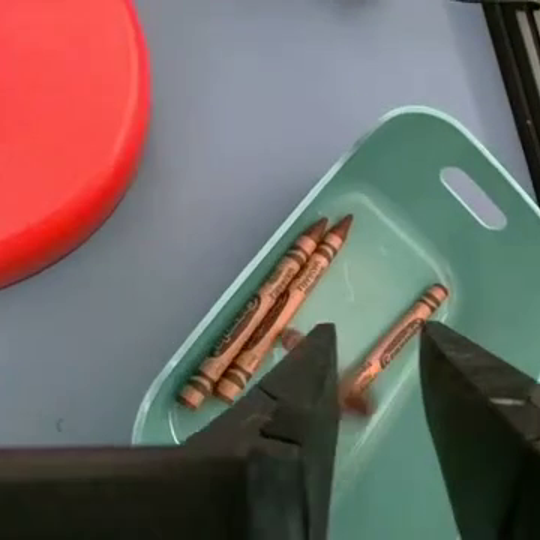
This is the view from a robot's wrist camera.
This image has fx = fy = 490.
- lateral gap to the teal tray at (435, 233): right: 36 millimeters
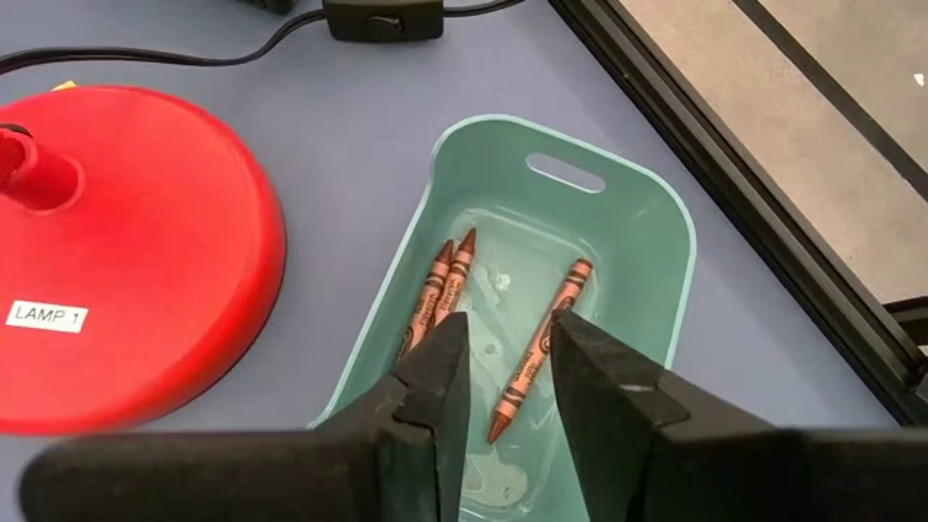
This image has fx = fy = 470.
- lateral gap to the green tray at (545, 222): right: 27 millimeters
